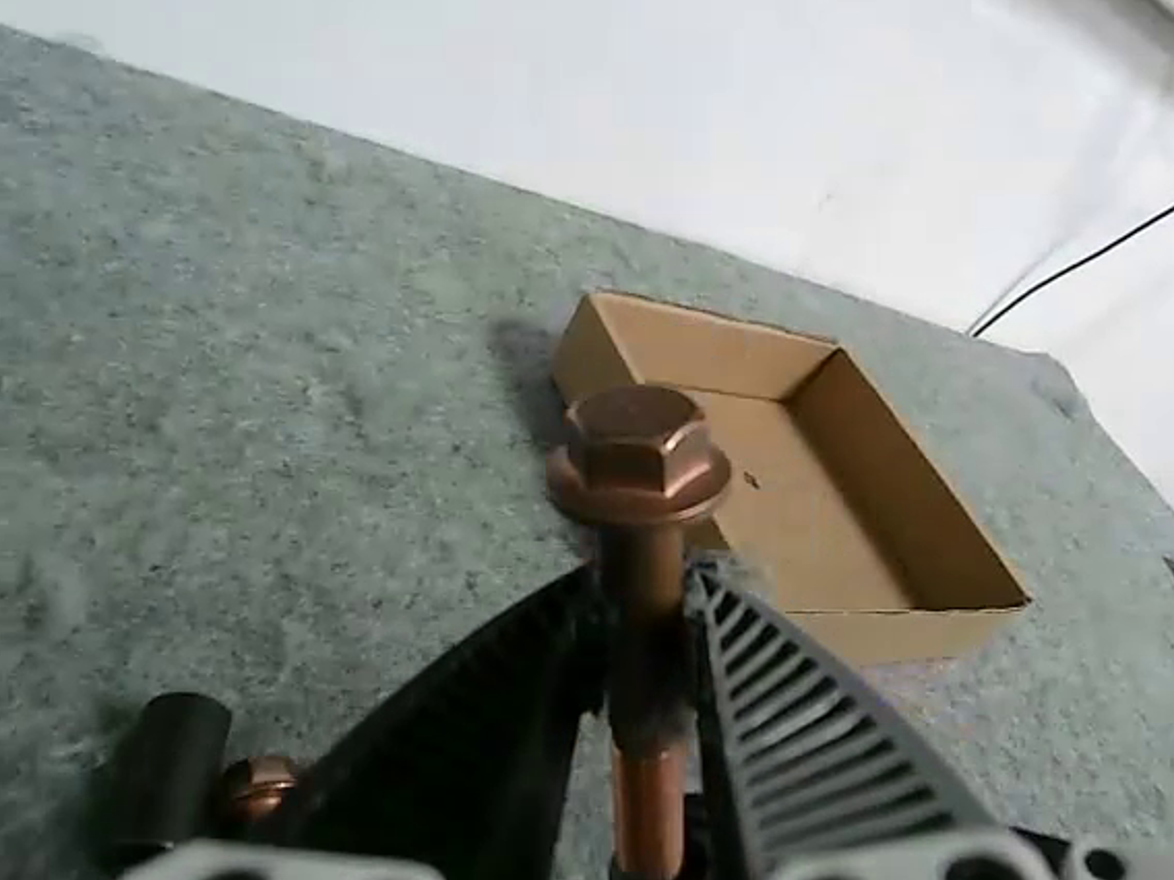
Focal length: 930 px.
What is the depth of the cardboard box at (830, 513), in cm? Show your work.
Actual size ≈ 18.8 cm
Endpoints: (632, 295), (958, 653)
Size in the image = √((958 - 632)² + (653 - 295)²) = 484 px
Distance = focal length × actual size / size in the image = 930 × 18.8 / 484 = 36.1 cm
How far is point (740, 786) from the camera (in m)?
0.09
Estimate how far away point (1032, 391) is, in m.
0.68
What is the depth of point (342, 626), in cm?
24.0
